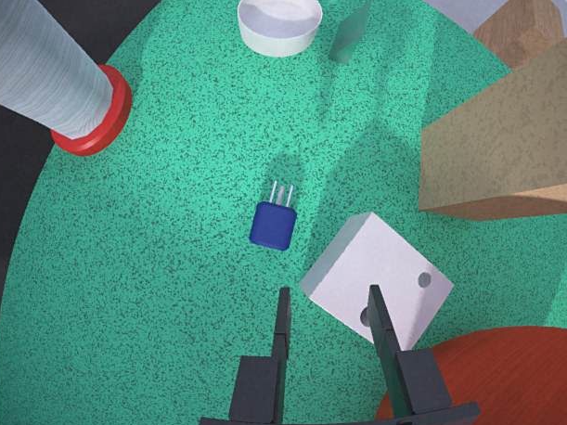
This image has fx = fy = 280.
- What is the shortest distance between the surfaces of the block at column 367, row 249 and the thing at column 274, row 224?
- 2.6 centimeters
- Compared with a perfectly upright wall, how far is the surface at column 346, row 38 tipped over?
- 21°
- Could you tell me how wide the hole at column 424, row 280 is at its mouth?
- 1.2 centimeters
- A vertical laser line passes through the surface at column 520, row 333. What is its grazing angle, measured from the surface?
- 9°
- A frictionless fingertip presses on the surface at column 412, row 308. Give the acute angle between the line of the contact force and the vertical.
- 0°
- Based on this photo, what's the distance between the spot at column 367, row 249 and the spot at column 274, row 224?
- 6.8 centimeters
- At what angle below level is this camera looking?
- 84°
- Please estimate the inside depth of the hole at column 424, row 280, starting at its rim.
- 0.9 centimeters
